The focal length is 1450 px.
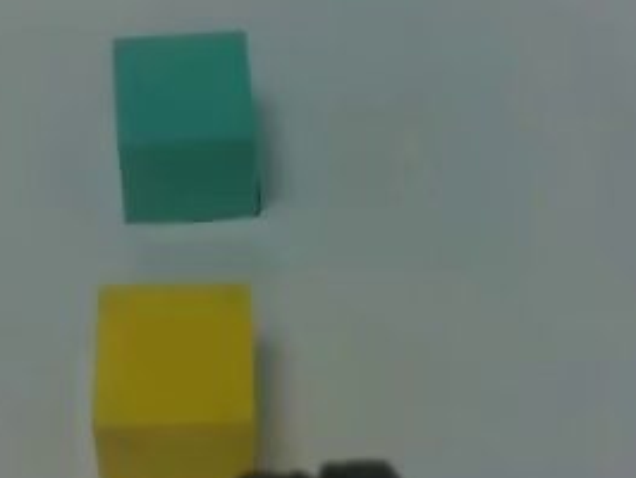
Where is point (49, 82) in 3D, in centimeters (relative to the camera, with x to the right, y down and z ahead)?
(-8.8, -5.1, 47.0)

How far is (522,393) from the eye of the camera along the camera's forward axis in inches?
16.31

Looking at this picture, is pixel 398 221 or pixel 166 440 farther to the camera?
pixel 398 221

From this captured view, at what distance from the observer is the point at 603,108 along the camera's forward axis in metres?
0.479

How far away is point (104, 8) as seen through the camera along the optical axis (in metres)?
0.492

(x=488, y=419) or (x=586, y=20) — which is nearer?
(x=488, y=419)

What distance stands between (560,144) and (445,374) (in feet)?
0.314

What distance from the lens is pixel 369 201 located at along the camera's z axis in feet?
1.477

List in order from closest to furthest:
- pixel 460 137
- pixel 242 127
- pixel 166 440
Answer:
pixel 166 440 < pixel 242 127 < pixel 460 137

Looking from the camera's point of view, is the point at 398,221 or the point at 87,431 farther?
the point at 398,221

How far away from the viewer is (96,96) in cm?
46.8

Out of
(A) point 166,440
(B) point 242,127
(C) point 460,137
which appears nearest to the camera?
(A) point 166,440

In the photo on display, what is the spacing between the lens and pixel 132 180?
0.422 metres

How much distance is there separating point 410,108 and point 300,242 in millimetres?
66

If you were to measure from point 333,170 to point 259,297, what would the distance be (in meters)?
0.053

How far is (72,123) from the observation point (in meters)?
0.461

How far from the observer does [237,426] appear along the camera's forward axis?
14.28 inches

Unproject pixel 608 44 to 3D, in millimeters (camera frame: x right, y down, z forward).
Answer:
(98, -66, 495)

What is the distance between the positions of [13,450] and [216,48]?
0.131m

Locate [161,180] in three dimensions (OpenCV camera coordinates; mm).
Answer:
(-46, -17, 424)

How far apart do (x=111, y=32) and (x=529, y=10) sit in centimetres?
14.4

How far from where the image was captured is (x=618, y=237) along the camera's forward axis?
0.448m

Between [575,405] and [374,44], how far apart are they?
145 mm
